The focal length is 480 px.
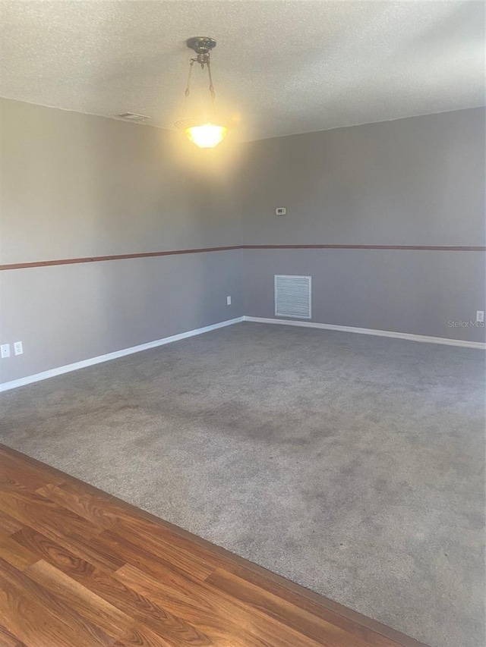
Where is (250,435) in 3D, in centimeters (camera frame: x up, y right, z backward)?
(-69, 5, -294)

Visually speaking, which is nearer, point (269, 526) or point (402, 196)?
point (269, 526)

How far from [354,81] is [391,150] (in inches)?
62.2

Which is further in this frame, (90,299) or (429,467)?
(90,299)

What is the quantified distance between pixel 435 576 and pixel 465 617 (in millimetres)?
186

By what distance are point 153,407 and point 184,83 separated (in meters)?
2.31

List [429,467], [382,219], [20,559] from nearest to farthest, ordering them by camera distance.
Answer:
1. [20,559]
2. [429,467]
3. [382,219]

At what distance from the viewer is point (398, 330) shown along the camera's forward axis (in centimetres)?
518

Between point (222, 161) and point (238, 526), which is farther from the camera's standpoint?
point (222, 161)

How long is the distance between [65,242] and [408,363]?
126 inches

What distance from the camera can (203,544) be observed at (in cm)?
195

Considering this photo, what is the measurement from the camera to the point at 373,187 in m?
5.08

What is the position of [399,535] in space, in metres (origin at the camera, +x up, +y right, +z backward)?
(-0.88, 0.65, -1.98)

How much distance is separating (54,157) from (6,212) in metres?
0.64

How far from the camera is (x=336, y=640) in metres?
1.48

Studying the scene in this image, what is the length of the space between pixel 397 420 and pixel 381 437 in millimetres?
286

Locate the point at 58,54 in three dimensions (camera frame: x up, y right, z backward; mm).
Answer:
(1567, -1075, -2783)

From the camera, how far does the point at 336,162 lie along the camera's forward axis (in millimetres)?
5266

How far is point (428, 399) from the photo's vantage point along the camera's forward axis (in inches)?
135

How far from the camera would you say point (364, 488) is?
2.33m

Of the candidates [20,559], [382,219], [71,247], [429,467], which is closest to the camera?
[20,559]

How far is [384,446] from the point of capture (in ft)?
9.03

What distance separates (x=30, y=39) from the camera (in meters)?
2.55
